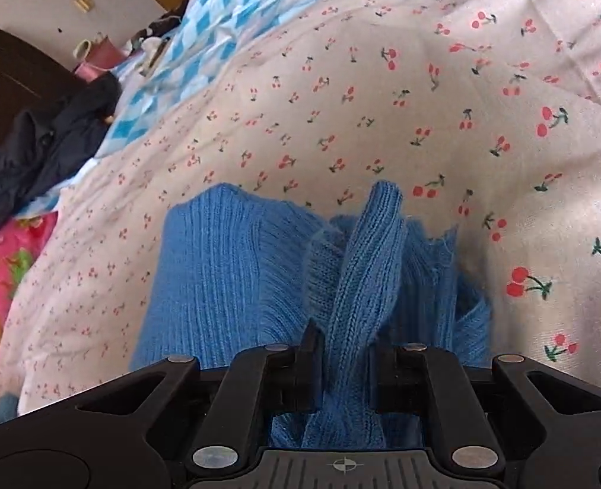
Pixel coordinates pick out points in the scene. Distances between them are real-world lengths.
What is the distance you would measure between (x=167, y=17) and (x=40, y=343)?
1457mm

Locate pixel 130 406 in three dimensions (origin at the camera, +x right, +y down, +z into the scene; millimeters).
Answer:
(-35, 33, 81)

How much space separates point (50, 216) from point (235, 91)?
62.1cm

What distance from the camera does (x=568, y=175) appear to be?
146mm

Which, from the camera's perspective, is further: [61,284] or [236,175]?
[61,284]

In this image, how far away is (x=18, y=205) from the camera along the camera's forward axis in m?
0.825

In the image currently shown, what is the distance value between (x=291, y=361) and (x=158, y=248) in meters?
0.343

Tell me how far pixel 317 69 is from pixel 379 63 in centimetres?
7.4

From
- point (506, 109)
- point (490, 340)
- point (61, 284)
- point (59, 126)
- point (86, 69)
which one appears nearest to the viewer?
point (490, 340)

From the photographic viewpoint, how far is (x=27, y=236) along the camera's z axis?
30.99 inches

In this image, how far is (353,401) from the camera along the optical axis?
0.363 feet

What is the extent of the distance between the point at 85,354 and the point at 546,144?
43.6 centimetres

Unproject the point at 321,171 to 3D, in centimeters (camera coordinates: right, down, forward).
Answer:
(1.4, -4.8, 28.9)

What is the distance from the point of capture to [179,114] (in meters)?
0.603

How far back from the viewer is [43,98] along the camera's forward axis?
1.240 metres

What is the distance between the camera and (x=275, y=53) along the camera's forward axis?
0.384 m

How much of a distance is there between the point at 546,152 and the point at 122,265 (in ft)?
1.413

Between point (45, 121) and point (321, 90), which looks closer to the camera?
point (321, 90)

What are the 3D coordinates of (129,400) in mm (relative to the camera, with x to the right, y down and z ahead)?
(-35, 32, 82)

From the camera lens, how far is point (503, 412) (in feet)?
0.252

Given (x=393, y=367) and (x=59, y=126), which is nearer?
(x=393, y=367)

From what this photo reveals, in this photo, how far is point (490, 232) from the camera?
168 millimetres

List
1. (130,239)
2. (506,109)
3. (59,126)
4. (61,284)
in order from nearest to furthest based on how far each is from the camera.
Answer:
(506,109)
(130,239)
(61,284)
(59,126)
